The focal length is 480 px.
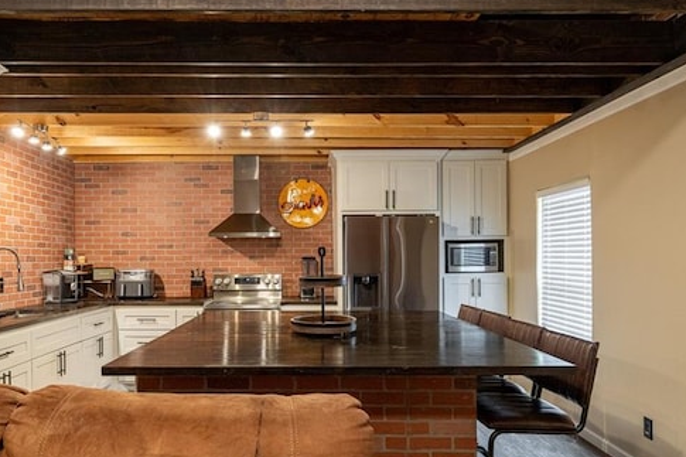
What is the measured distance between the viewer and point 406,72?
281 cm

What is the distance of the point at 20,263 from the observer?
4198mm

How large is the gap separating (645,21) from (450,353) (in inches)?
83.2

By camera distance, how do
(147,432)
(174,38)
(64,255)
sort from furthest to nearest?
1. (64,255)
2. (174,38)
3. (147,432)

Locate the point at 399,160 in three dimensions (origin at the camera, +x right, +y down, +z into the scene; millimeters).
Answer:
(564, -690, 5001)

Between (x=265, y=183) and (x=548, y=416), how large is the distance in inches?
158

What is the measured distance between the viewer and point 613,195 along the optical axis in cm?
337

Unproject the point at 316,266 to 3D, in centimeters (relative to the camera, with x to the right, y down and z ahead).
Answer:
(-31, 43, 540)

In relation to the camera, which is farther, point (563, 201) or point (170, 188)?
point (170, 188)

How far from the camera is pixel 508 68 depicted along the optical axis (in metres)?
2.86

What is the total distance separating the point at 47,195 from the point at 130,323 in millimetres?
1539

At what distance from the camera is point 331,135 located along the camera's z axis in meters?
4.29

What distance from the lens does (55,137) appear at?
4363 millimetres

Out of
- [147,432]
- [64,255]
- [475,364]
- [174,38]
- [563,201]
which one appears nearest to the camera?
[147,432]

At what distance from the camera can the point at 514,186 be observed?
5089 millimetres

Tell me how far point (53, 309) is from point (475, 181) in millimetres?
4207

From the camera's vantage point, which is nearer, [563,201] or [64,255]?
[563,201]

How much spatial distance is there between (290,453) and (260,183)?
469 centimetres

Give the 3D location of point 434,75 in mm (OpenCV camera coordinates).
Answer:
(525, -884, 2863)

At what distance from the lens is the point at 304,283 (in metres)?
2.39

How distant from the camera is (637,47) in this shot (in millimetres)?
2715

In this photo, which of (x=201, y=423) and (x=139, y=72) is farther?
(x=139, y=72)

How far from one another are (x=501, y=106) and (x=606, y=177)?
34.0 inches
